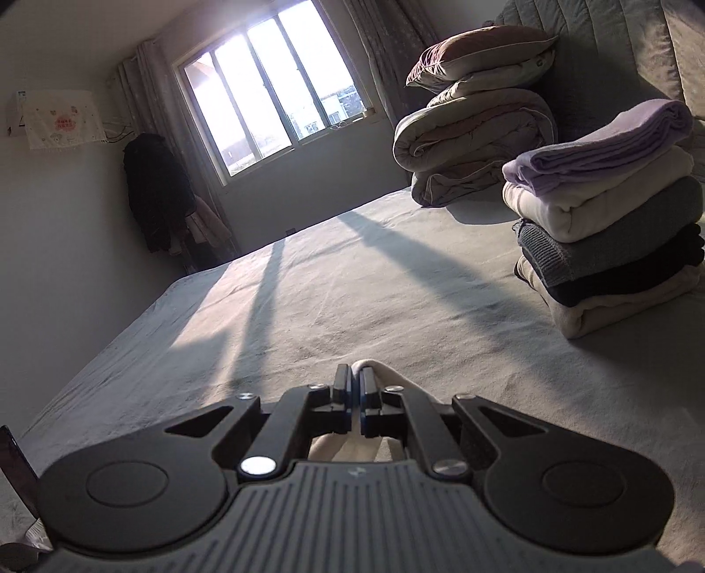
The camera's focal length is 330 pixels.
Operator: Give an estimate of the distance between pixel column 412, row 109 and pixel column 239, row 310. Give it in cm.
Robot: 193.6
Operator: distance camera pixel column 412, row 109
Give it in cm.
Robot: 201.5
Operator: Taking pixel column 629, row 276 as the reference, how far behind it is pixel column 276, row 143 in depth? Give it in cm.
Robot: 226.5
Operator: 160 centimeters: is pixel column 505, row 122 farther than that from the camera? Write 1 for yes and 0 for no.
Robot: 0
Operator: Could you check which is nearer to the camera, pixel column 239, row 310 or pixel column 471, row 482?
Robot: pixel column 471, row 482
Operator: distance camera pixel column 98, row 288
Give it in cm.
Robot: 172.8
